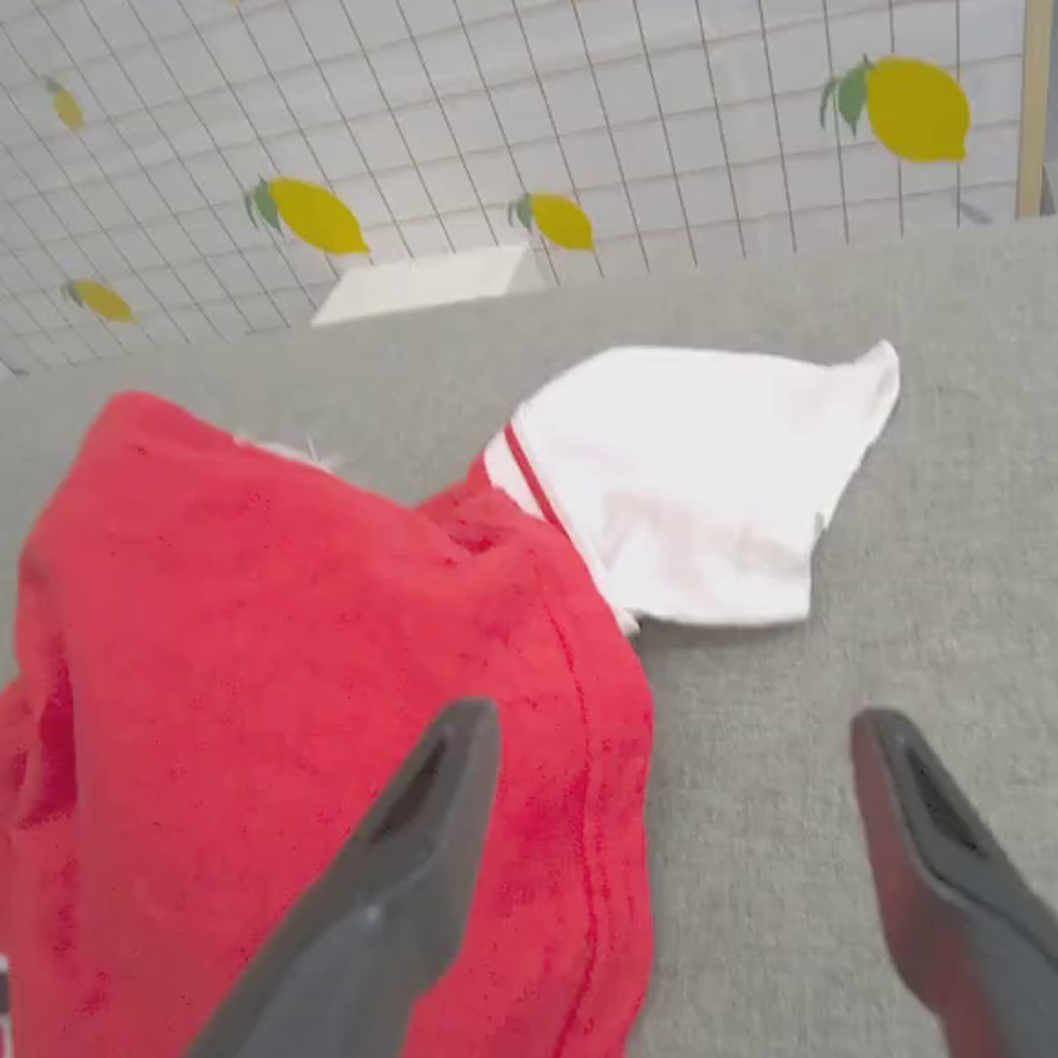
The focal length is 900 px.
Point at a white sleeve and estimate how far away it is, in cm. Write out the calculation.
Position in the image: (679, 453)
Opposite edges: (508, 491), (847, 484)
Apparent span = √((847 - 508)² + (491 - 484)²) = 339 px
Real span ≈ 9.7 cm
Distance = focal length · real span / apparent span = 900 · 9.7 / 339 = 25.8 cm
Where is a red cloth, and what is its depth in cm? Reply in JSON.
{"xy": [265, 611], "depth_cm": 17.3}
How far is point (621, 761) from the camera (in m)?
0.19
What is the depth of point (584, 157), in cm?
81.6
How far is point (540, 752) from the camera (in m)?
0.18
